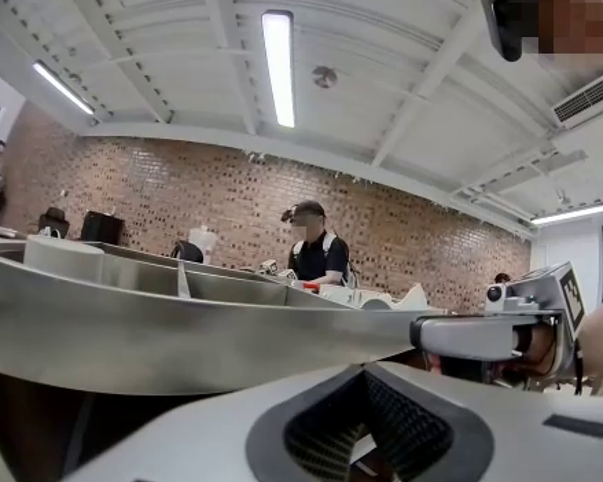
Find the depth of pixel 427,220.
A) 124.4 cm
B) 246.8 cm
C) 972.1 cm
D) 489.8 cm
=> B
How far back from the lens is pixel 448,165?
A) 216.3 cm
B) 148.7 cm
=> A
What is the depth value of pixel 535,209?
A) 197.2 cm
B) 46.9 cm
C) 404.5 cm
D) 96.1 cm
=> A
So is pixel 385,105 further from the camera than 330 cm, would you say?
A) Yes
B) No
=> B
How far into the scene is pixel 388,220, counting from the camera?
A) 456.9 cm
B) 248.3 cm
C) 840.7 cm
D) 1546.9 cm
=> B
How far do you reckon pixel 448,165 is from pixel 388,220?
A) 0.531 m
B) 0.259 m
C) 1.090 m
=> C
